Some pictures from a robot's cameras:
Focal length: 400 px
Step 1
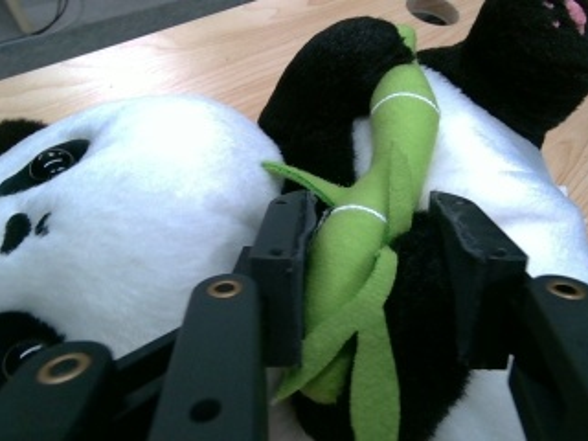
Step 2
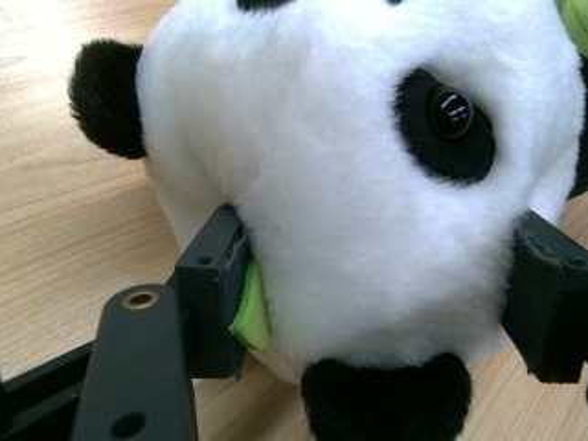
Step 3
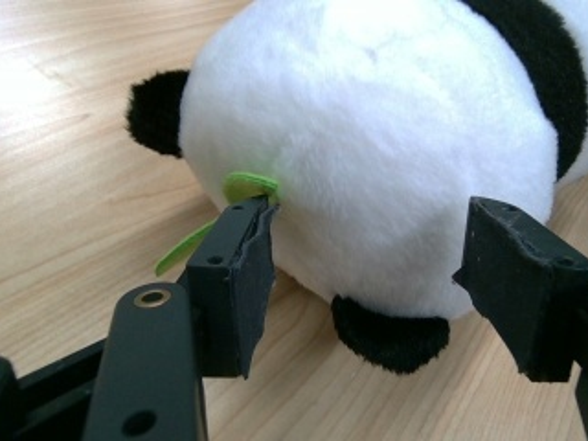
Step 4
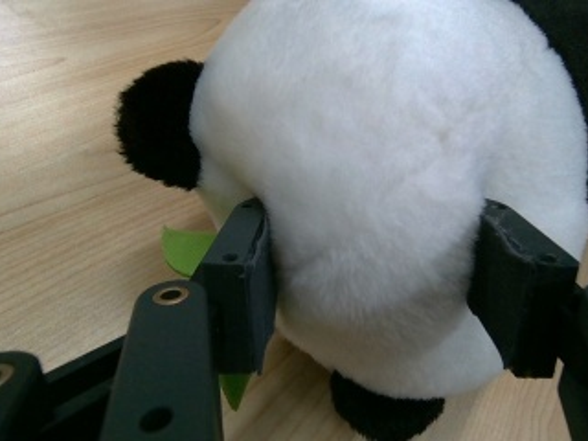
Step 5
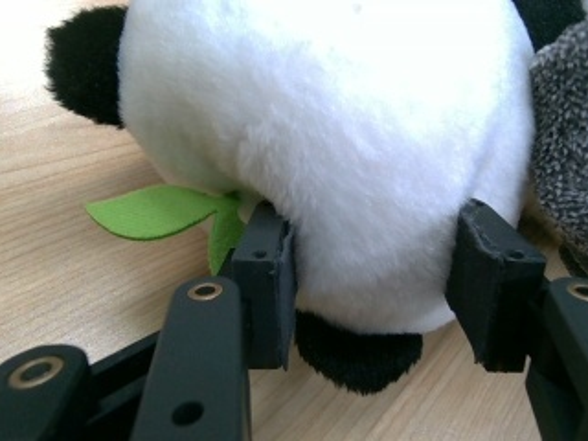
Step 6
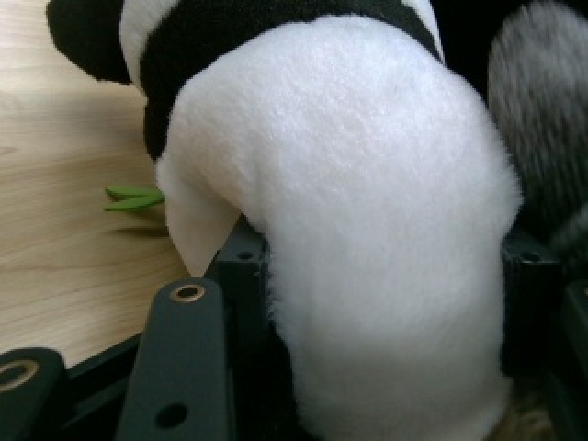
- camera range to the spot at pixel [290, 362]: 8.0 centimetres.
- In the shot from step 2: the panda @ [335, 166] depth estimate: 7.9 centimetres.
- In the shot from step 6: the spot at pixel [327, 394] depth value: 7.8 centimetres.
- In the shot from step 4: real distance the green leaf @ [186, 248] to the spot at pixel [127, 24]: 15.7 centimetres.
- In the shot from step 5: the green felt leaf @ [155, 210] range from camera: 10.2 centimetres.
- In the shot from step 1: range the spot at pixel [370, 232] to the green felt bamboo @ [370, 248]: 0.4 centimetres.
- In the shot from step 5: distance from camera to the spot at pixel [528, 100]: 10.4 centimetres.
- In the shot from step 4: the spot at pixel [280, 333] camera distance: 15.2 centimetres.
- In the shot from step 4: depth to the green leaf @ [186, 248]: 14.4 centimetres.
